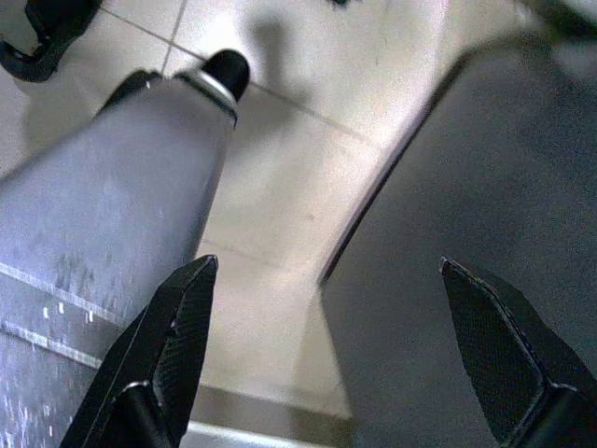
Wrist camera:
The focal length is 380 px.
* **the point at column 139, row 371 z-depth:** 3 inches.
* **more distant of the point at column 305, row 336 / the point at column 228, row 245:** The point at column 305, row 336.
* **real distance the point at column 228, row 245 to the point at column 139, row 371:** 26 inches.
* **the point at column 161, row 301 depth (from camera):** 3 inches.
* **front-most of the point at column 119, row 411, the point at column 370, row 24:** The point at column 119, row 411.
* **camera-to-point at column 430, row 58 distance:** 24 inches.
